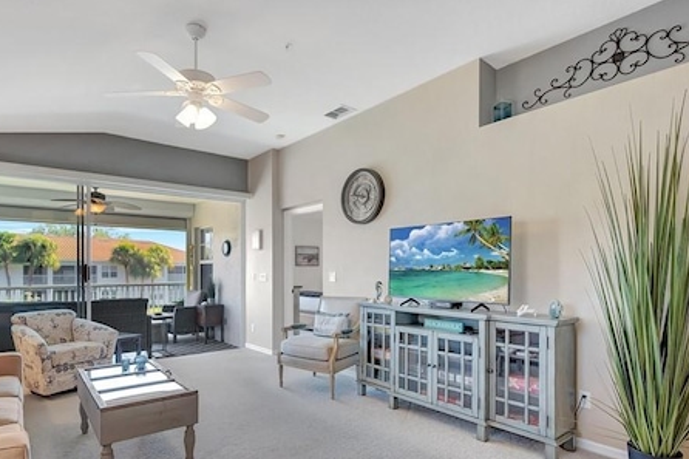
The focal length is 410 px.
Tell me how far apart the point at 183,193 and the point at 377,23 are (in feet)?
12.5

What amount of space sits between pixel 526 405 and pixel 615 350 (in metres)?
0.67

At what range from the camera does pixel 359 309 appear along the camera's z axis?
433cm

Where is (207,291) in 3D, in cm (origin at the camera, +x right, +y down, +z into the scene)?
(-247, 112, 693)

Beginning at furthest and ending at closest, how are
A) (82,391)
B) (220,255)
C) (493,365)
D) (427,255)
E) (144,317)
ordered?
(220,255), (144,317), (427,255), (493,365), (82,391)

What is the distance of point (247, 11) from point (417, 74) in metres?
1.83

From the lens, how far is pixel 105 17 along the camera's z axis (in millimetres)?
2608

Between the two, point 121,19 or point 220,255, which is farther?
point 220,255

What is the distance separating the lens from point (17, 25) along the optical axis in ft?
8.10

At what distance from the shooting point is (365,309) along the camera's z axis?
4.09 m

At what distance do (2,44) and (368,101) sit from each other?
10.5 feet

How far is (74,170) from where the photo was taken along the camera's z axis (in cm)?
478

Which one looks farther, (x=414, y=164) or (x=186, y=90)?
(x=414, y=164)

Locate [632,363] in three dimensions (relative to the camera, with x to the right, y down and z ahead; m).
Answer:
(1.69, 0.82, 2.57)

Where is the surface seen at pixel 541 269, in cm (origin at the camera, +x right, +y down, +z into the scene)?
(152, 34, 338)

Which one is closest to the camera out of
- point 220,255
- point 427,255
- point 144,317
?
point 427,255

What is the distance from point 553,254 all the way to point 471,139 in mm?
1243

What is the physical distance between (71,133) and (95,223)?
1.18 meters

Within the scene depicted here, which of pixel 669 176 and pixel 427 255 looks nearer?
pixel 669 176

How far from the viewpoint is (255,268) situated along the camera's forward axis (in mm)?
6271

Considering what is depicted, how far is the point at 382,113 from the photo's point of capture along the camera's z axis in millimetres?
4697

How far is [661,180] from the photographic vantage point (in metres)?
2.85

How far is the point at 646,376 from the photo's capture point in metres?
2.51
